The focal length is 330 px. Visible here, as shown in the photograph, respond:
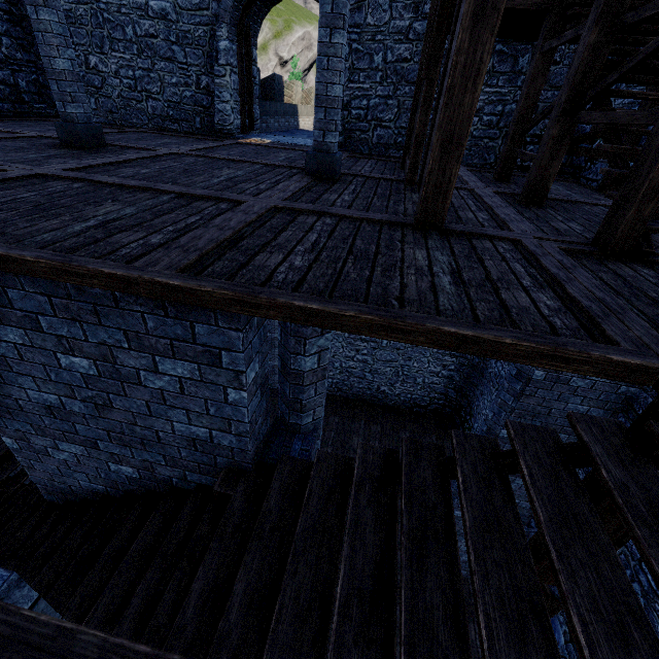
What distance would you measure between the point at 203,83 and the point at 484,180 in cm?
842

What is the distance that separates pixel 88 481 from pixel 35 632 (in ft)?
13.4

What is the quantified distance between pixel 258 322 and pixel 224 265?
19.5 inches

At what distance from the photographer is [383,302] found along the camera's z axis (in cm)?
210

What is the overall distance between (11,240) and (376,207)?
3550 mm

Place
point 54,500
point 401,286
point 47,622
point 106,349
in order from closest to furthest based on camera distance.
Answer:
point 47,622 → point 401,286 → point 106,349 → point 54,500

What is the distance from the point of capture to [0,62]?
901cm

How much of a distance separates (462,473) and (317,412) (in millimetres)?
1660

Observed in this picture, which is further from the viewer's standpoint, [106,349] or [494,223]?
[494,223]

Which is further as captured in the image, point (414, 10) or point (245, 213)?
point (414, 10)

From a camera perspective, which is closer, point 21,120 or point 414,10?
point 414,10

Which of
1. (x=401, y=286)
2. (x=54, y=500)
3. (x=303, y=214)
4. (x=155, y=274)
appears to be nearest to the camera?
(x=155, y=274)

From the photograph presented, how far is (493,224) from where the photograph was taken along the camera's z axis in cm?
398

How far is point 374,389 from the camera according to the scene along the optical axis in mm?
14617

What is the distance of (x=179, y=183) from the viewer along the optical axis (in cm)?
437

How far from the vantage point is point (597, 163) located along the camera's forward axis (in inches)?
301

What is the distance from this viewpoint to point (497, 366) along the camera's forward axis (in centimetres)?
1109

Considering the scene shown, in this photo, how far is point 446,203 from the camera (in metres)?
3.32

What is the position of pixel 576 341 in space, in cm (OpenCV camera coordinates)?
(138, 7, 184)

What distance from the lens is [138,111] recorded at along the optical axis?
10.3 meters

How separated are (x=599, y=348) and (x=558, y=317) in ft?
1.23

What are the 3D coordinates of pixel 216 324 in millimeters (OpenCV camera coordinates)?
(-770, -32, 2250)

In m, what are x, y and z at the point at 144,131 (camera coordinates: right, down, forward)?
(-5.20, -5.58, 9.27)
